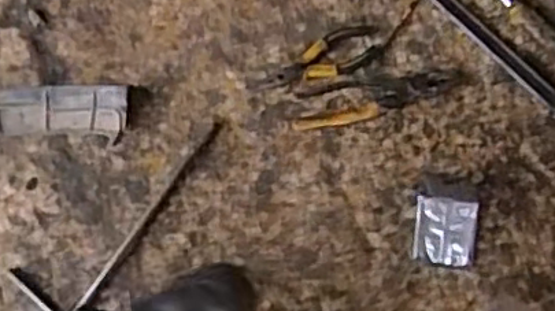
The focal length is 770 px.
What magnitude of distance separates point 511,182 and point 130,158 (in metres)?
0.455

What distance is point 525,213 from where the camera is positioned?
897 mm

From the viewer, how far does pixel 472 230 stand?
87.5 cm

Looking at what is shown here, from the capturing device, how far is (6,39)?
96.8 centimetres

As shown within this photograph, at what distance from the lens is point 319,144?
921 millimetres

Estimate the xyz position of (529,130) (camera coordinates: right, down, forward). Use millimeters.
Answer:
(304, -30, 914)

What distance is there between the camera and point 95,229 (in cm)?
91.9

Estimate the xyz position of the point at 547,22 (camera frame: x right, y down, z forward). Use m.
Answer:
(0.332, -0.164, 0.930)

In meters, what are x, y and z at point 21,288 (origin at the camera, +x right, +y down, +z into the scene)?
(-0.297, 0.154, 0.910)

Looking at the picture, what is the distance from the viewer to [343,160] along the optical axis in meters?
0.916

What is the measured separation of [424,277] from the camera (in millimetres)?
888

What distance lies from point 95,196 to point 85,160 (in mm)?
45

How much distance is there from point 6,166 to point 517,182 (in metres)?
0.611

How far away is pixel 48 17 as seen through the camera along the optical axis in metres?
0.974

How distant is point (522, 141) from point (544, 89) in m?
0.070

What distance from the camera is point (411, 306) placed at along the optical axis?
88.3 cm

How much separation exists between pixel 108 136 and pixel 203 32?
0.174 meters

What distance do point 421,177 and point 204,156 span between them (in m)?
0.261
